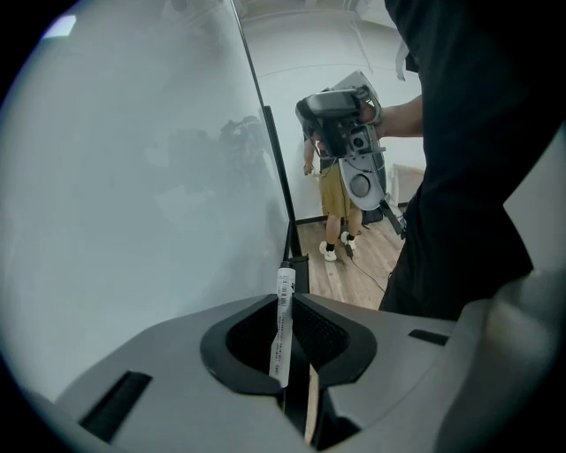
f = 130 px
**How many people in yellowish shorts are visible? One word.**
One

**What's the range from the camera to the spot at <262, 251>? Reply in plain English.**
In this image, the depth of the spot at <262, 251> is roughly 7.2 inches.

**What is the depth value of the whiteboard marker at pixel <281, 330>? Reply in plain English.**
From where the picture was taken, the whiteboard marker at pixel <281, 330> is about 3.7 inches away.

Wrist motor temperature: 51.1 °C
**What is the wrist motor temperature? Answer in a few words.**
51.1 °C

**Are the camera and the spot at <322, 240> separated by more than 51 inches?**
Yep.

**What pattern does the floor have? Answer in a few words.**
Wood grain planks

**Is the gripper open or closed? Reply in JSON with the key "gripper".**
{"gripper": "closed"}

